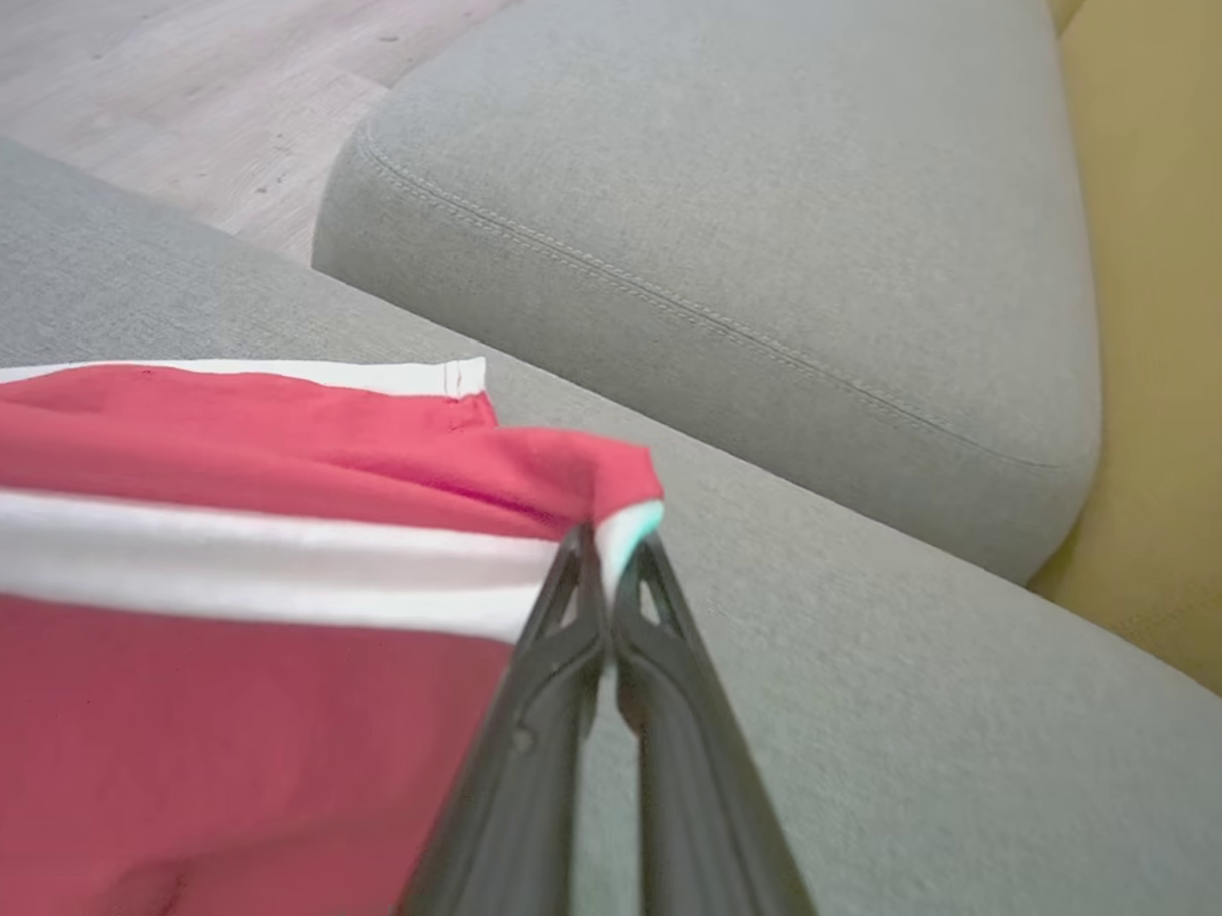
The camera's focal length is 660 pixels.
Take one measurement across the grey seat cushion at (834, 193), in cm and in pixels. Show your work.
Real size ≈ 50.5 cm
Edges: (475, 33), (1093, 309)
Apparent size = √((1093 - 475)² + (309 - 33)²) = 677 px
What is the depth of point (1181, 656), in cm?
38.4
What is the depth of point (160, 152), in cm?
85.1
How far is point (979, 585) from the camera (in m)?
0.293
